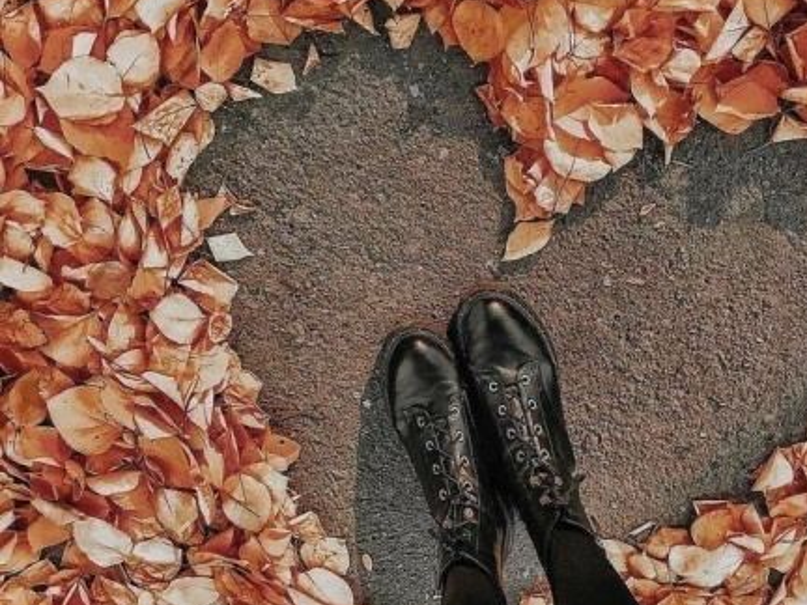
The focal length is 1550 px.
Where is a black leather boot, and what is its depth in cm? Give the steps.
Position in the image: (520, 409)
Edges: (482, 292), (546, 562)
Size in the image = sqrt((546 - 482)^2 + (562 - 292)^2) = 277 px
Actual size: about 27.0 cm
Depth = focal length * actual size / size in the image = 1550 * 27.0 / 277 = 151.1 cm
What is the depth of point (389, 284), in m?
1.47
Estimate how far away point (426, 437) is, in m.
1.52
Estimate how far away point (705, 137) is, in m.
1.43
